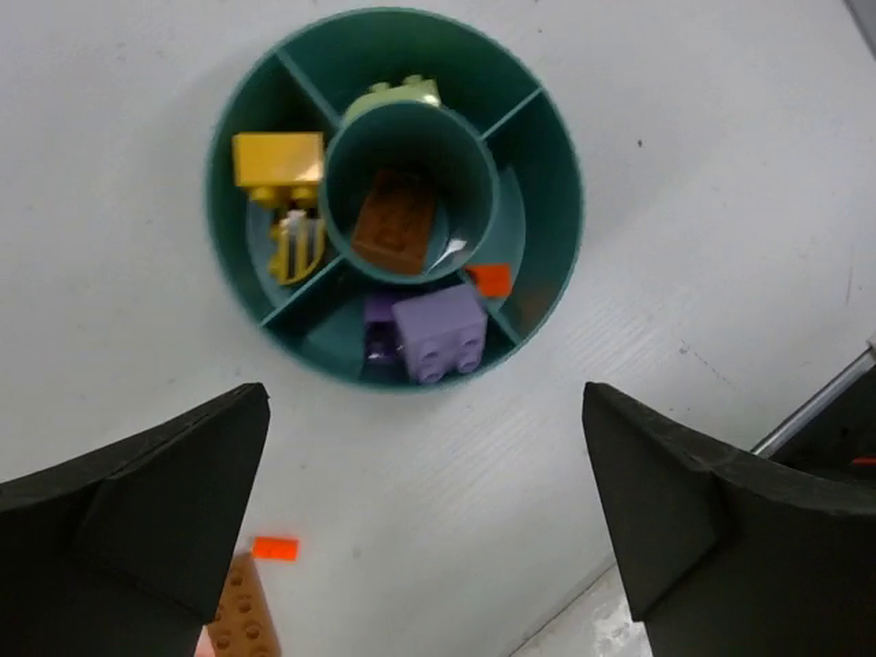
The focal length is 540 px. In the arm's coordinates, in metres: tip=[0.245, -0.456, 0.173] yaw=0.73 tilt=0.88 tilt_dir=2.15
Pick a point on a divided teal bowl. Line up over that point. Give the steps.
Divided teal bowl: at (537, 225)
Where the gripper would land: (397, 370)
Offset right in the picture ≈ 0.073 m
Offset up in the picture ≈ 0.069 m
Picture right, in the arm's axes = (cos(yaw), sin(yaw)) = (cos(0.73), sin(0.73)) = (0.745, 0.667)
Picture up, in the arm's axes = (-sin(yaw), cos(yaw)) = (-0.667, 0.745)
Move = offset right × picture right + offset up × picture up = 0.073 × (0.745, 0.667) + 0.069 × (-0.667, 0.745) = (0.008, 0.100) m
Target = tip + move = (0.245, -0.456) + (0.008, 0.100) = (0.253, -0.356) m
Length of the move = √(0.008² + 0.100²) = 0.100 m
Lined up to begin with (within 0.02 m)? 0.100 ≥ 0.02, so no
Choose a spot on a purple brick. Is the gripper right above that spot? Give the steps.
Purple brick: at (442, 325)
Where the gripper would land: (397, 370)
Offset right in the picture ≈ 0.015 m
Offset up in the picture ≈ 0.019 m
Picture right, in the arm's axes = (cos(yaw), sin(yaw)) = (cos(0.73), sin(0.73)) = (0.745, 0.667)
Picture up, in the arm's axes = (-sin(yaw), cos(yaw)) = (-0.667, 0.745)
Move = offset right × picture right + offset up × picture up = 0.015 × (0.745, 0.667) + 0.019 × (-0.667, 0.745) = (-0.001, 0.024) m
Target = tip + move = (0.245, -0.456) + (-0.001, 0.024) = (0.244, -0.432) m
Length of the move = √((-0.001)² + 0.024²) = 0.024 m
Lined up (within 0.02 m)? 0.024 ≥ 0.02, so no
